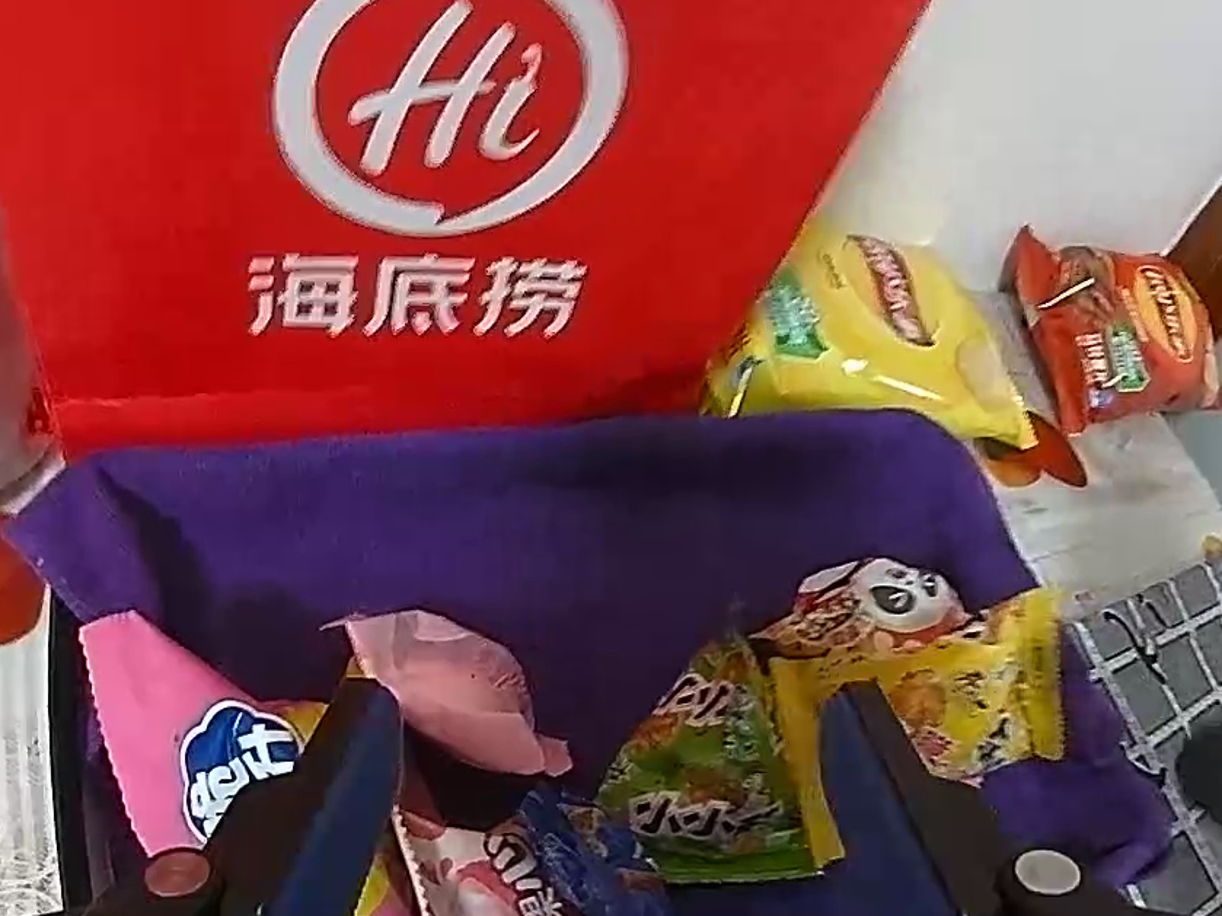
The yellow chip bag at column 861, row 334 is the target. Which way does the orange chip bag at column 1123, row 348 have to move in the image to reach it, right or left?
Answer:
left
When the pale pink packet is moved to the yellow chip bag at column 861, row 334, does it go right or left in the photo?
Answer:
right
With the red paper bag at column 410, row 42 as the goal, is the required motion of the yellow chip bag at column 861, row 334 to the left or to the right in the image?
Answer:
left
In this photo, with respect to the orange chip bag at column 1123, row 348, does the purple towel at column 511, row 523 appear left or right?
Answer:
left
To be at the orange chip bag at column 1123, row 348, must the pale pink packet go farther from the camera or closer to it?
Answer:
farther
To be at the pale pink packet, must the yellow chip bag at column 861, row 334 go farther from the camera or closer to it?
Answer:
closer
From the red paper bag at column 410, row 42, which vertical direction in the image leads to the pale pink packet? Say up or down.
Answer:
down
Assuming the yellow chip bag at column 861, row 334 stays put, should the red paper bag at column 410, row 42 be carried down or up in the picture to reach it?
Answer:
down
